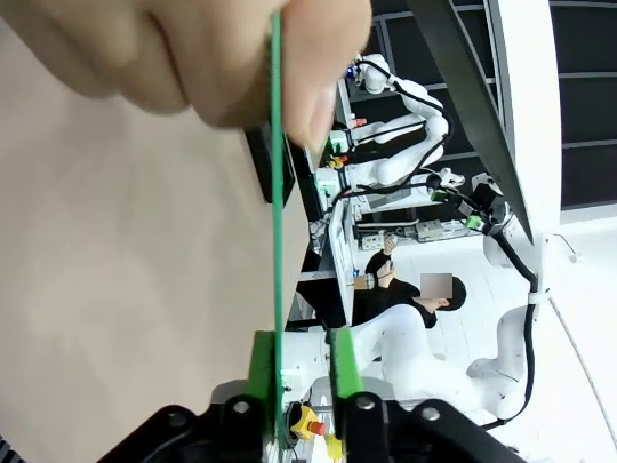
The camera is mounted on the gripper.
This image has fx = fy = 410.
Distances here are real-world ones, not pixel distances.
How long would a straight line from pixel column 8, row 265 to pixel column 379, row 407 be? Write numbers in words.
Nine inches
farther from camera: pixel column 403, row 22 than pixel column 137, row 158? (Y/N)
Y
Tell me the distance between pixel column 403, row 22 and pixel column 609, row 37. Write numbers in words.
Eighty-five inches
At what distance from the camera does pixel column 609, row 37 appear? Write numbers in words.
One hundred fourteen inches
Can you estimate how far pixel column 561, row 126 is from pixel column 34, row 338? Write numbers in words.
One hundred sixty-eight inches
Tell me the distance from the viewpoint to pixel column 34, row 338. Write numbers in words.
Eight inches
Estimate the camera's range to pixel column 379, row 407. Write numbers in words.
Four inches
From where this photo was taken, how far away is pixel column 561, row 126? Write numbers in words.
One hundred thirty-four inches
